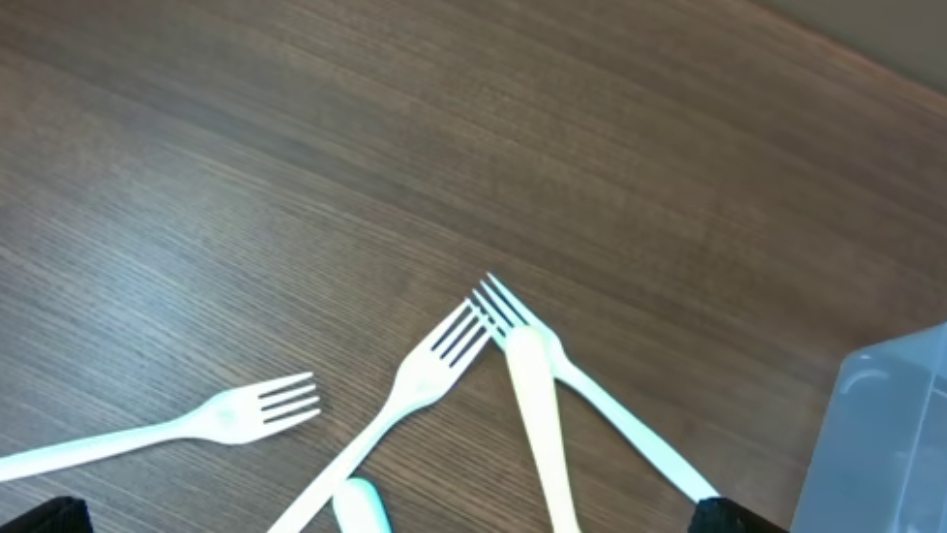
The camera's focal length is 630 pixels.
[request] Left or right: which lateral move takes the gripper away from the container at (905,508)?
(A) right (B) left
[reply] B
[request] Robot gripper question: is the angled fork at (243,417) more than 0.5 m from the fingertips in a straight line?
(A) Yes (B) No
[reply] B
[request] Consider the long fork at (436,363). Is the container at (905,508) to its right or its left in the image?
(A) left (B) right
[reply] B
[request] Considering only the image's vertical axis, to reach the container at (905,508), which way does the angled fork at (243,417) need to move?
(A) up (B) down
[reply] B
[request] With respect to the picture, does the container at (905,508) head down or up to reach the long fork at (436,363)?
(A) down (B) up
[reply] B
